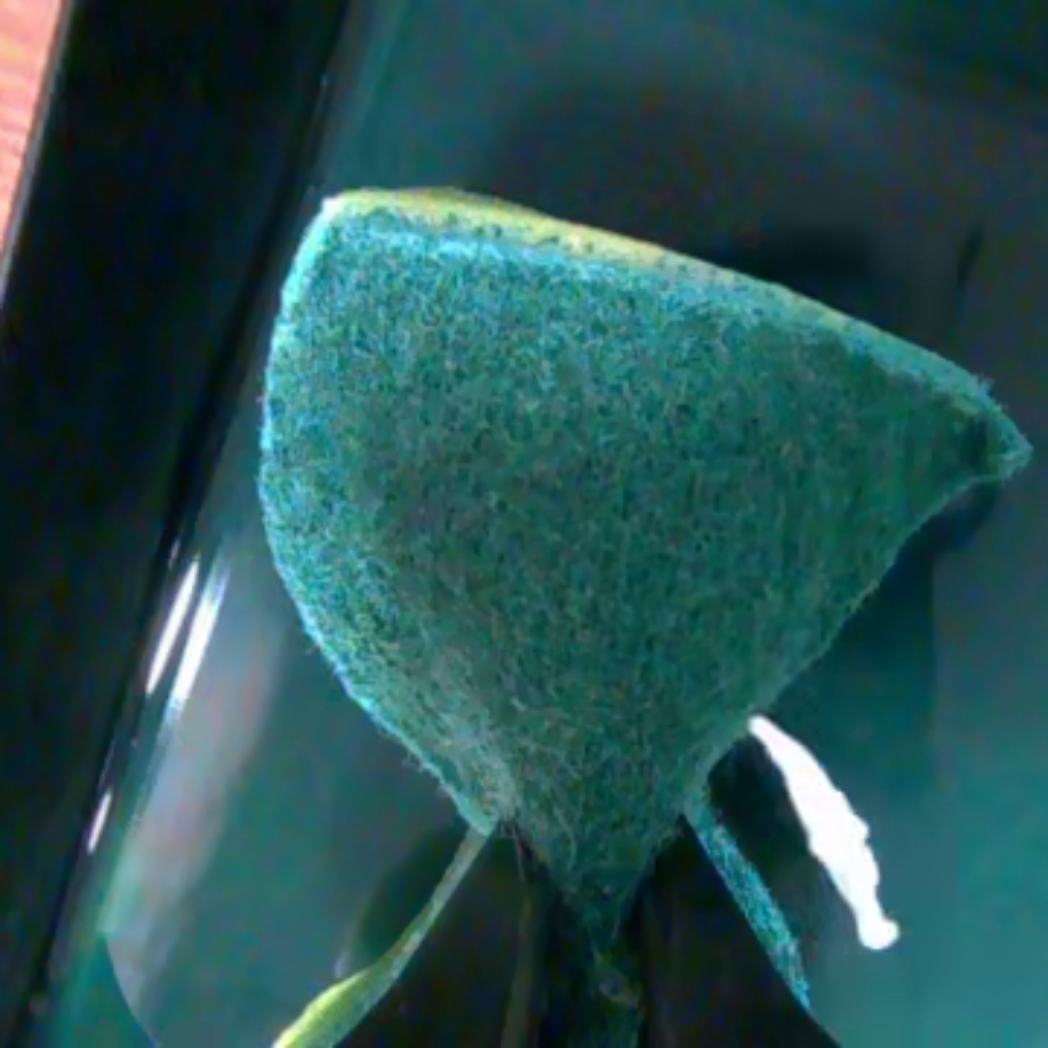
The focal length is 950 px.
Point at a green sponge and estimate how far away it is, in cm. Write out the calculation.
Pixel: (615, 461)
Endpoints: (300, 250), (796, 673)
Span in the image = √((796 - 300)² + (673 - 250)²) = 652 px
Actual span ≈ 6.1 cm
Depth = focal length · actual span / span in the image = 950 · 6.1 / 652 = 8.9 cm
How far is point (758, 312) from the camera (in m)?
0.083
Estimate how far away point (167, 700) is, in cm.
12.8
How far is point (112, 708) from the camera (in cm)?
12.5
